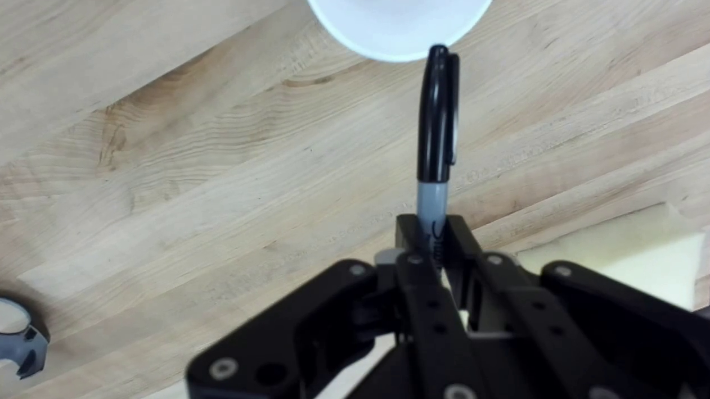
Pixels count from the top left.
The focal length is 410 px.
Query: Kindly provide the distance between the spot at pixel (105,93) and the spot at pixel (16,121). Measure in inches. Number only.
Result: 2.7
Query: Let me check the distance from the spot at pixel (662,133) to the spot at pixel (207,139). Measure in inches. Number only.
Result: 15.2
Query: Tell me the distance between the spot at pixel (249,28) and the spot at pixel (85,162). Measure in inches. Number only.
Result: 6.6
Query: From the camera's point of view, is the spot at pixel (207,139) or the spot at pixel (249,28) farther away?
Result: spot at pixel (207,139)
